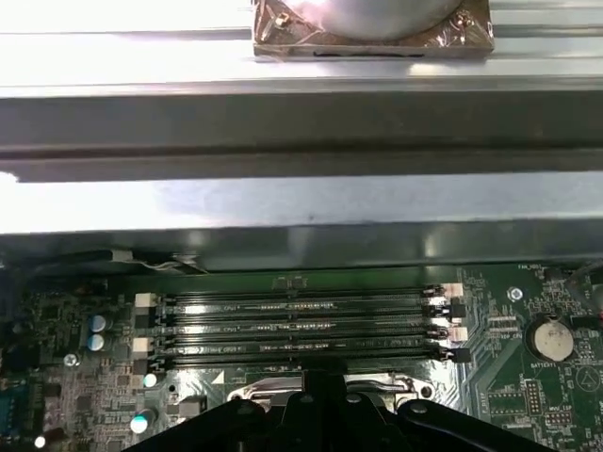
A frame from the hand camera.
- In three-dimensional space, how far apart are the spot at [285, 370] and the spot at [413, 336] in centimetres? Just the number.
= 6.8
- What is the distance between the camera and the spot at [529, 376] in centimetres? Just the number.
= 19.0
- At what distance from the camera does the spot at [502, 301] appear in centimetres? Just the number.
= 19.7
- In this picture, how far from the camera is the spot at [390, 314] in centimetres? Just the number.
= 19.2
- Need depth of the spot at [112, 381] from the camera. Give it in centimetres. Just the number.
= 18.5
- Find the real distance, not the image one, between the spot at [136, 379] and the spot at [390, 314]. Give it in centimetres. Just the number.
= 13.2
